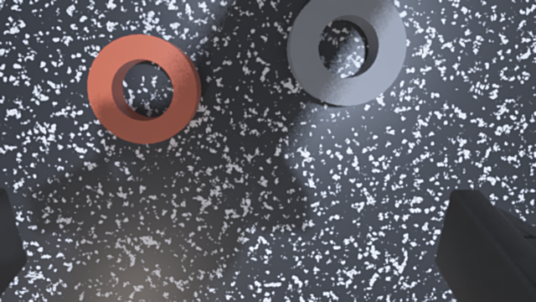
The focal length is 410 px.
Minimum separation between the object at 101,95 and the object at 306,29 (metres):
0.051 metres
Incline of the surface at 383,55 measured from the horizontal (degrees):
0°
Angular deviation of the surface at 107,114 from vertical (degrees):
90°
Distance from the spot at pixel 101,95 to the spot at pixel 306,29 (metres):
0.112 metres
